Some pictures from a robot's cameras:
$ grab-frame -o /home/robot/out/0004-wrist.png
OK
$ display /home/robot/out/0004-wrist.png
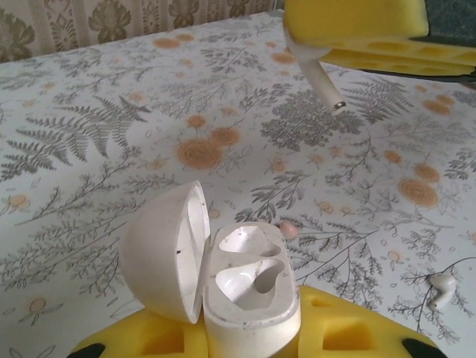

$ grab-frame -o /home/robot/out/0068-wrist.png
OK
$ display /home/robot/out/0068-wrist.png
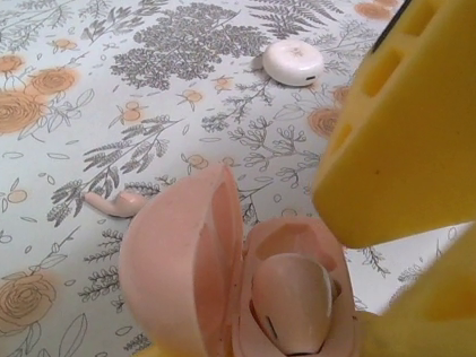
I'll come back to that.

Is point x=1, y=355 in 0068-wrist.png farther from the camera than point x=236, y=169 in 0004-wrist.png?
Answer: nope
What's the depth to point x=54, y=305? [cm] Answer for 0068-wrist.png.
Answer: 20.8 centimetres
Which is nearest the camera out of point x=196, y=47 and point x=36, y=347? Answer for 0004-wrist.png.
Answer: point x=36, y=347
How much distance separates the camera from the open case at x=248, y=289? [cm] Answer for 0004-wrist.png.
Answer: 7.6 centimetres
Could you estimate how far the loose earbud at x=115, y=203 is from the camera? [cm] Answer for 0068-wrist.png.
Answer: 24.3 centimetres
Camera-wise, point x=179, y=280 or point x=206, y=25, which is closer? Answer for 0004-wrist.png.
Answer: point x=179, y=280
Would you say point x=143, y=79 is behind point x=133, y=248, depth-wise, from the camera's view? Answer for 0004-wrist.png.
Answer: yep
